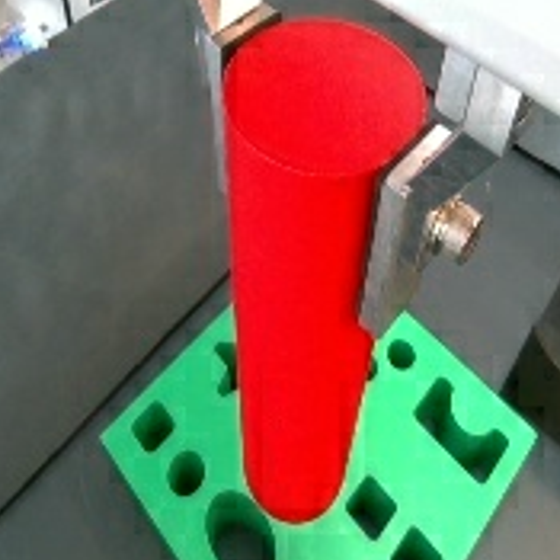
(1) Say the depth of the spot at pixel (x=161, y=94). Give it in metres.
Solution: Around 0.434 m
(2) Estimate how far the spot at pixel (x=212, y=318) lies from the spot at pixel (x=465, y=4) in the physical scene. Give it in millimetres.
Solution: Around 413 mm
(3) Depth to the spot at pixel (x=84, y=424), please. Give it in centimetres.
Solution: Around 42.0 cm
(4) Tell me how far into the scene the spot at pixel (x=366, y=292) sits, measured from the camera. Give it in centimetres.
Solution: Around 13.8 cm
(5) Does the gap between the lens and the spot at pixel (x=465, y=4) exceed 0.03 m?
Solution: Yes
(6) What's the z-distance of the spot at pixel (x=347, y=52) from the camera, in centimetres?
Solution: Around 14.0 cm
